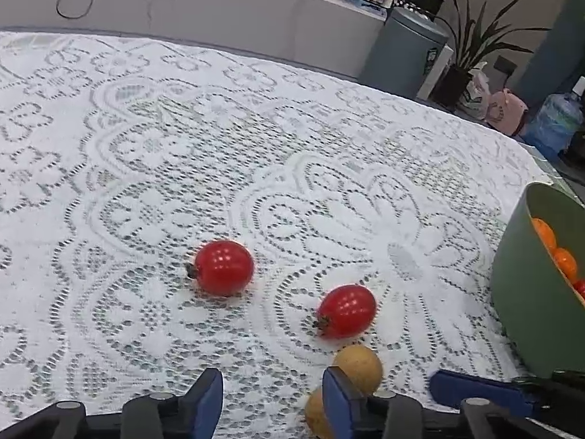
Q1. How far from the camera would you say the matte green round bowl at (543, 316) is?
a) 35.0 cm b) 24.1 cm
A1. b

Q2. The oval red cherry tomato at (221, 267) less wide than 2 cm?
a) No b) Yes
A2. a

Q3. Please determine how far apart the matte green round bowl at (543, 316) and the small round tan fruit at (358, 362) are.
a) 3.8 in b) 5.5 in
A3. b

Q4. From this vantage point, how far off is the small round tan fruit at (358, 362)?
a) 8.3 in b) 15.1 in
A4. a

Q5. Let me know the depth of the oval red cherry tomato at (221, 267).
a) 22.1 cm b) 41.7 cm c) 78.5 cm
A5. a

